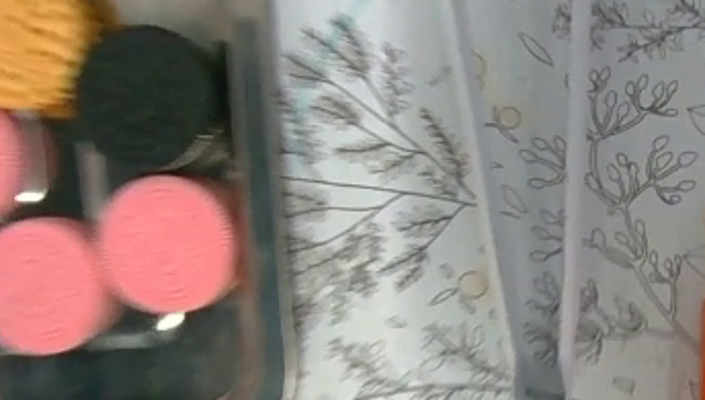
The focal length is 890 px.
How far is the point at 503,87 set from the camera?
0.285 meters

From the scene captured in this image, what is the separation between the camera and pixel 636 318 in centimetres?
27.2

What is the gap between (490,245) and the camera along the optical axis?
0.278 m

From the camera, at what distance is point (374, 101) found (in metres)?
0.295

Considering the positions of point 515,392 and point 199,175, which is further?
point 199,175

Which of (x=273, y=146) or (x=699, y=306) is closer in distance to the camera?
(x=699, y=306)

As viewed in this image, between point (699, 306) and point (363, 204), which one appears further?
point (363, 204)

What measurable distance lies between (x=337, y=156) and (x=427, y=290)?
0.170 feet

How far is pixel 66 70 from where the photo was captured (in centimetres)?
30.7

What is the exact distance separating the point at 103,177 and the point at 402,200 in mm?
99

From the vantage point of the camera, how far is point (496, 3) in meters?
0.285

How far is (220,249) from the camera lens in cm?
29.8

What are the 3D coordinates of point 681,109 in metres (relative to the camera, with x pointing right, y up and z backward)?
(0.103, 0.029, -0.270)

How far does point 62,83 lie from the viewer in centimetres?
30.8

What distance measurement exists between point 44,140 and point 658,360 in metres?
0.212

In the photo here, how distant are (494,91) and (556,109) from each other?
0.020 m

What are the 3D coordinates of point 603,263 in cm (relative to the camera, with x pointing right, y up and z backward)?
(8.0, -2.0, -27.5)

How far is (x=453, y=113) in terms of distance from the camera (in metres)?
0.288

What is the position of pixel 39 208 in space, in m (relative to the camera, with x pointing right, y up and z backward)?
(-0.101, -0.004, -0.322)

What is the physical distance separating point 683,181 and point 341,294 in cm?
11.7

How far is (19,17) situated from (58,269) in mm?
79
